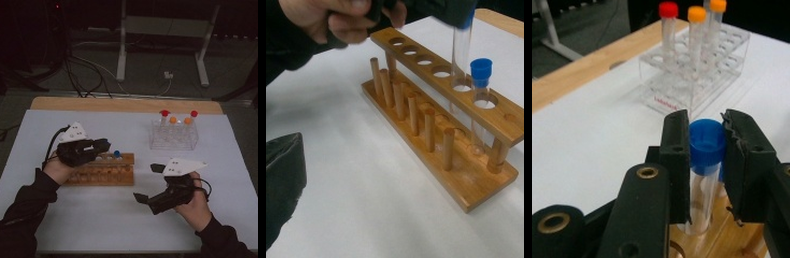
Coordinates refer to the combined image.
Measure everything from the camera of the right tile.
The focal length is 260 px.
Q: What distance is the point at x=658, y=237 from the camera at (centimeters)?
A: 5.2
Q: How far is the point at x=776, y=169 from me, looking through this camera (centimeters)?
A: 7.1
Q: How far would I have to move to get from the point at x=732, y=175 to the point at x=595, y=0 in a straight line (centimeters)?
A: 265.9
Q: Give me the range from the camera to the point at x=582, y=105. [centimeters]
A: 36.5
Q: hey which is further back, the point at x=595, y=0 or the point at x=625, y=121
A: point at x=595, y=0
